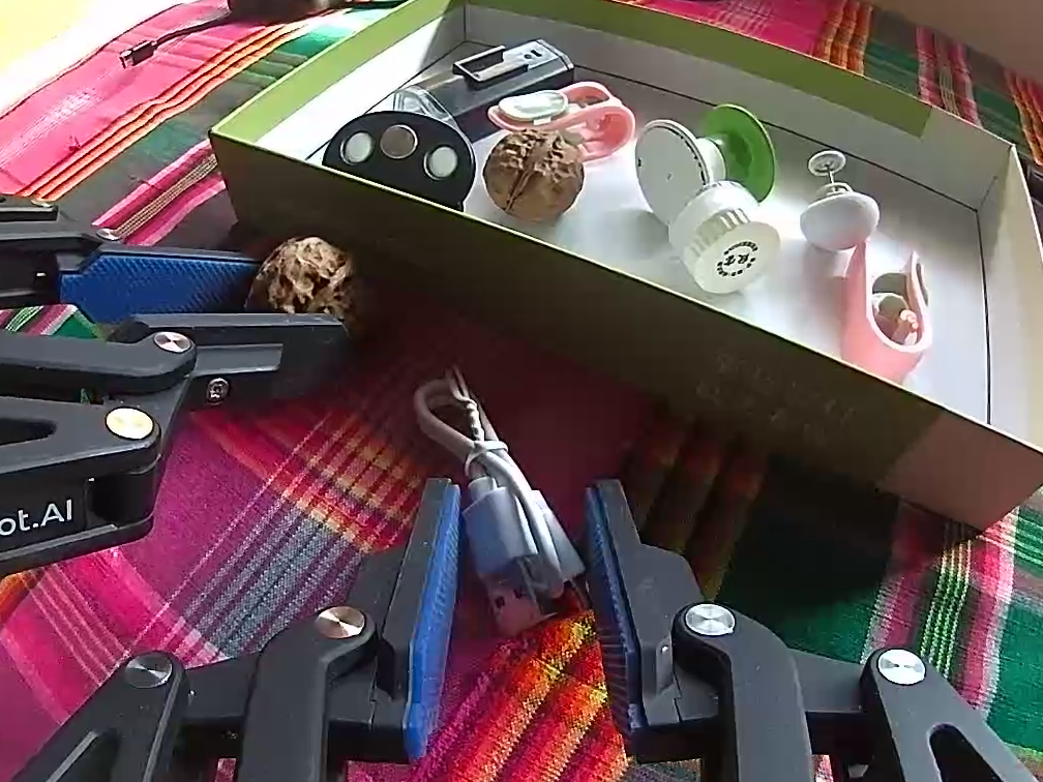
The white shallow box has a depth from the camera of 10.5 cm.
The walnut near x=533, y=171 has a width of 2.8 cm.
